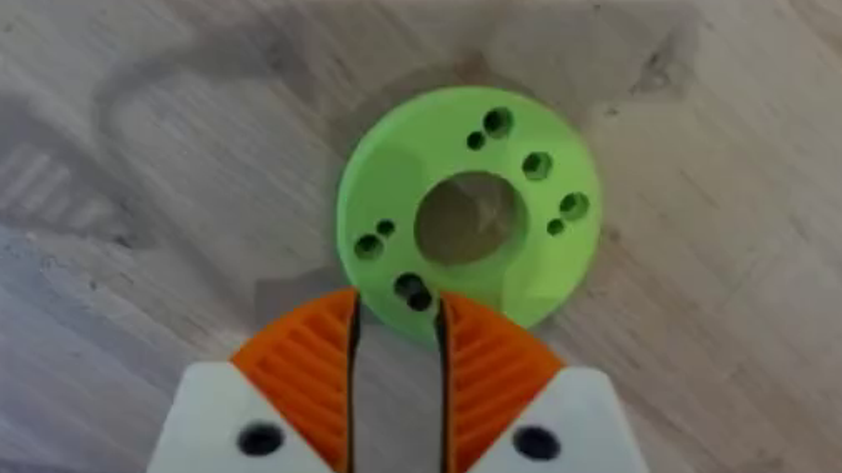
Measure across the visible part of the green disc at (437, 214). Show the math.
Real size: about 8.7 cm
Endpoints: (338, 229), (598, 190)
Size in pixels = sqrt((598 - 338)^2 + (229 - 190)^2) = 263 px
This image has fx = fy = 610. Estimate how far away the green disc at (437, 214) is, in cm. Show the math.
Distance = focal length * real size / size in pixels = 610 * 8.7 / 263 = 20.2 cm
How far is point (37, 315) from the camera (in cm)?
22.4
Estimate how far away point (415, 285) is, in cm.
22.2
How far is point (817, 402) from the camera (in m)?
0.26
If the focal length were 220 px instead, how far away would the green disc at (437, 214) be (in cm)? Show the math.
Distance = focal length * real size / size in pixels = 220 * 8.7 / 263 = 7.3 cm
